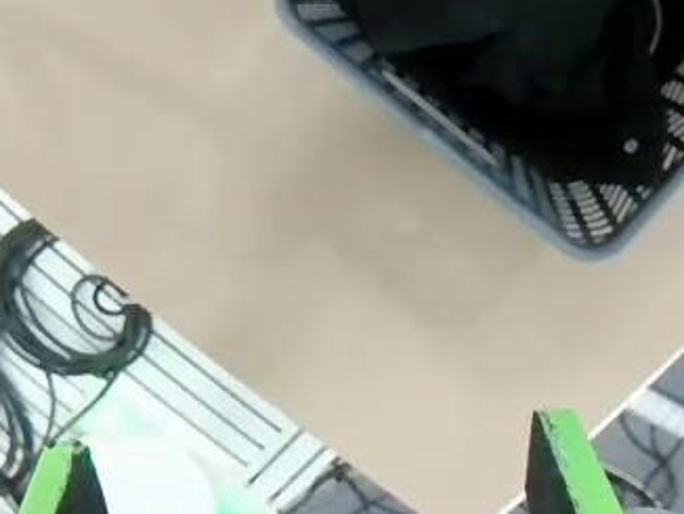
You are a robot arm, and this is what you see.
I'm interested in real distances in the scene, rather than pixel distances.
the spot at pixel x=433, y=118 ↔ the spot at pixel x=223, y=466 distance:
51.0 cm
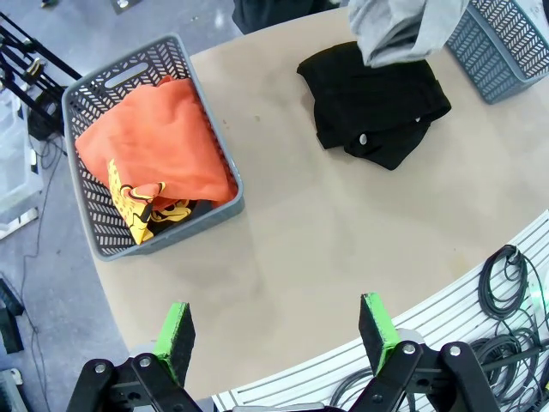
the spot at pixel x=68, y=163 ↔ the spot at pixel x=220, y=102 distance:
141.7 cm
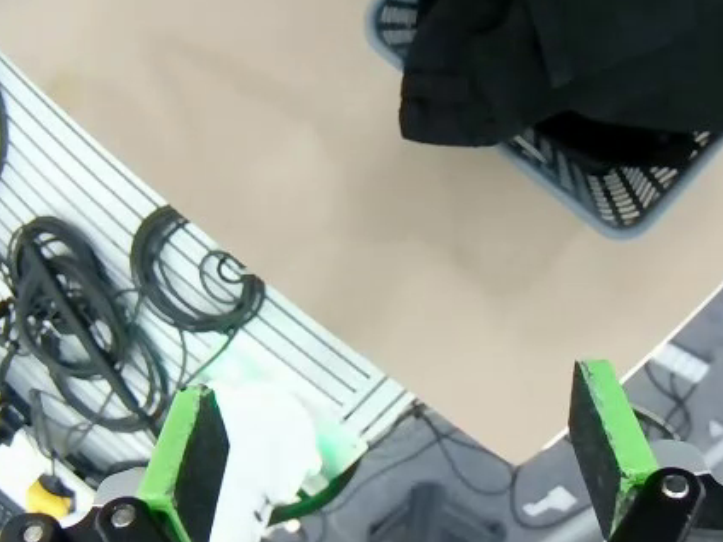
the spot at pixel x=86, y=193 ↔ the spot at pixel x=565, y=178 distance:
62.7 cm
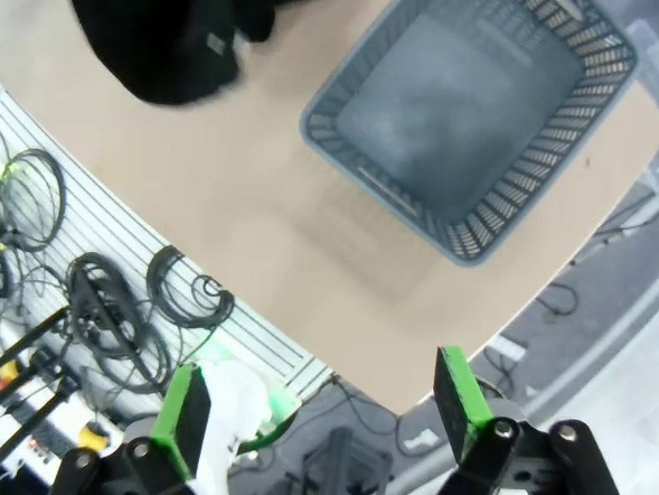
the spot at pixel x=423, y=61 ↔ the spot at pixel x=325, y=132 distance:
15.3 cm
